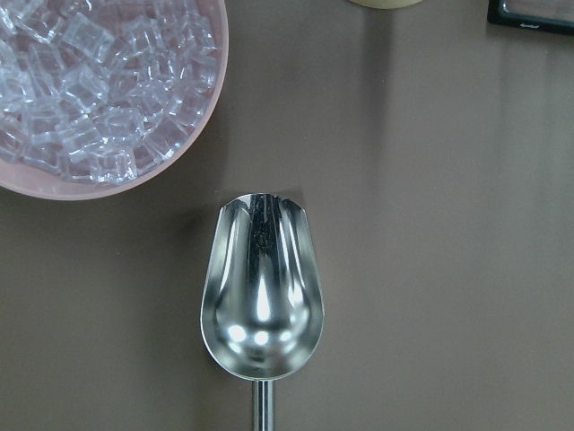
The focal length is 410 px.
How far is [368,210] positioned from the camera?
367 mm

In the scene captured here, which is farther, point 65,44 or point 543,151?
point 543,151

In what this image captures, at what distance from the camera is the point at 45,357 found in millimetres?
359

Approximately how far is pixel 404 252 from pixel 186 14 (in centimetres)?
26.2

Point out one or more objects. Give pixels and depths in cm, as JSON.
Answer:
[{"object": "metal scoop", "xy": [262, 287], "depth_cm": 33.5}]

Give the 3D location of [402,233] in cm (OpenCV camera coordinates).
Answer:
(10.2, 1.8, 37.0)

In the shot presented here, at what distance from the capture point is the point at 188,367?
1.204ft

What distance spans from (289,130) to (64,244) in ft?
0.707

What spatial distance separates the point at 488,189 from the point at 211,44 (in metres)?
0.265

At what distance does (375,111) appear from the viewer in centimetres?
36.1

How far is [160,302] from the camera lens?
0.361m

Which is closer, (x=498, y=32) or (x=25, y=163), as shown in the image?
(x=25, y=163)

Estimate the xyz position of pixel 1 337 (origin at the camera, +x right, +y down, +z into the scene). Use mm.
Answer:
(-247, 106, 355)

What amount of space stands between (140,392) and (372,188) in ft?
0.896

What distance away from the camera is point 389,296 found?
37.4 cm

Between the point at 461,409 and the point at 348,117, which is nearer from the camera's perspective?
the point at 348,117

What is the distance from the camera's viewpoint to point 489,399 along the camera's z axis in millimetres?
386

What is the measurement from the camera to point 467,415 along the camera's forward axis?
386 mm
